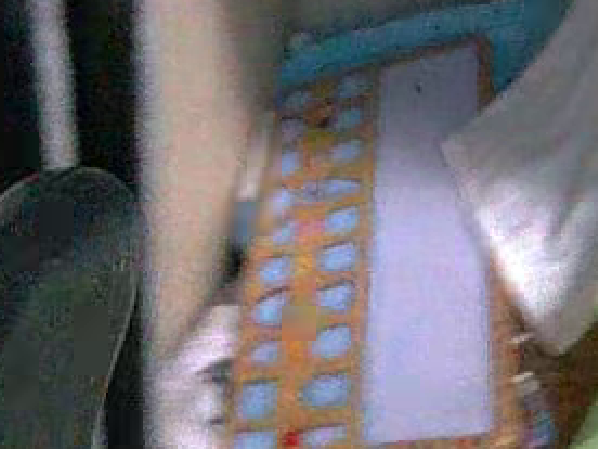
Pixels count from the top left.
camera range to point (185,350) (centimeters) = 68.0
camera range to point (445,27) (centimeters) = 81.1
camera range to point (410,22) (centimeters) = 82.3
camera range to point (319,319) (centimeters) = 66.7
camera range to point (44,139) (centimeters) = 37.9
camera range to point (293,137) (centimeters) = 80.4
